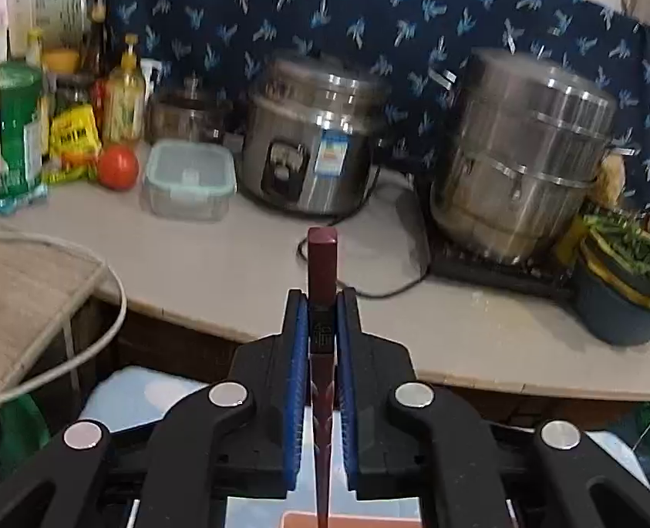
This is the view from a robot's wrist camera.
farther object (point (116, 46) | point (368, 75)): Point (116, 46).
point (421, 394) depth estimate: 9cm.
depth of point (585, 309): 72cm.
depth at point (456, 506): 6cm.
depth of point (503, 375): 59cm.
